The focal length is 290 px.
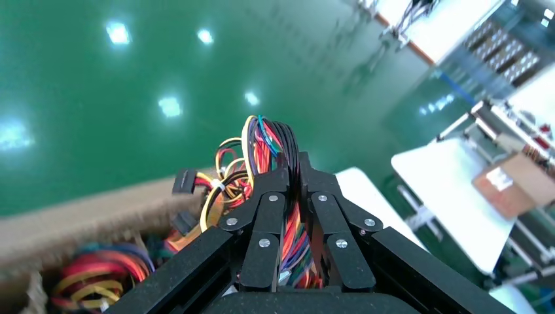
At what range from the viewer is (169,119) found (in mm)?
1732

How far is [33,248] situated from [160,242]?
0.109m

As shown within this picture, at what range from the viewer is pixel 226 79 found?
7.261ft

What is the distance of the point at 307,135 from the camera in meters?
2.465

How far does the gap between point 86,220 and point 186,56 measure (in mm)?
2050

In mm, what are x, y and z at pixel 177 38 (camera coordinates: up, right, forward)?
(915, -750, 2119)

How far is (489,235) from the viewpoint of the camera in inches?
55.96

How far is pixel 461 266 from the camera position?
238.4 cm

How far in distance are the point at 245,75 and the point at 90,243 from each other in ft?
7.401

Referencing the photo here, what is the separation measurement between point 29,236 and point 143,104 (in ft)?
5.269

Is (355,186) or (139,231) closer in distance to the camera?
(139,231)

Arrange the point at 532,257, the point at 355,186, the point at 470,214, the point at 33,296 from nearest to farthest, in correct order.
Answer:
the point at 33,296, the point at 355,186, the point at 470,214, the point at 532,257

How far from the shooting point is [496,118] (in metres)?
2.133

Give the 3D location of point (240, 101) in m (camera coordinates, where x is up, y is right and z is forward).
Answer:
(0.455, -0.287, 2.184)

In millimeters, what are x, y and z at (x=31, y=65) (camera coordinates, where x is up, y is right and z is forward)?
(475, -1229, 1406)

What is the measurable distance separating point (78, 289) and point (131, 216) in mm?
73

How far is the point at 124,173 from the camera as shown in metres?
1.416

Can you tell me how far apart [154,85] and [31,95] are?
62.3 cm

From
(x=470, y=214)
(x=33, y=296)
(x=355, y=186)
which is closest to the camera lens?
(x=33, y=296)

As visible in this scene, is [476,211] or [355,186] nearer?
[355,186]

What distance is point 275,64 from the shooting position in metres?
2.721

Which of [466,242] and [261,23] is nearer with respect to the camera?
[466,242]

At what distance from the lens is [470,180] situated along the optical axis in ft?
5.829
